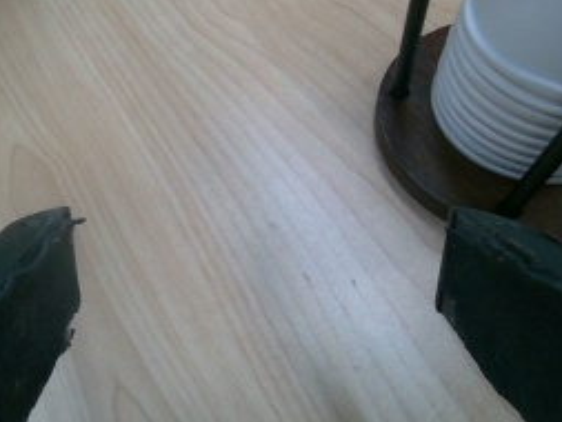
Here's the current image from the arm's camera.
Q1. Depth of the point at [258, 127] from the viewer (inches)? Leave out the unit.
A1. 8.7

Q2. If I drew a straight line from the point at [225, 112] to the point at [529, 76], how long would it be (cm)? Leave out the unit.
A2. 12.3

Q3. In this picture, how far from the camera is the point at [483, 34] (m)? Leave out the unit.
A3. 0.162

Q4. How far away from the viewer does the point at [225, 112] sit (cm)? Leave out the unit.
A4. 22.5

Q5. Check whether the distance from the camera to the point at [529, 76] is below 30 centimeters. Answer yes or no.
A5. yes

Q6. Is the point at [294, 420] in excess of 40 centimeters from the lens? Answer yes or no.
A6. no

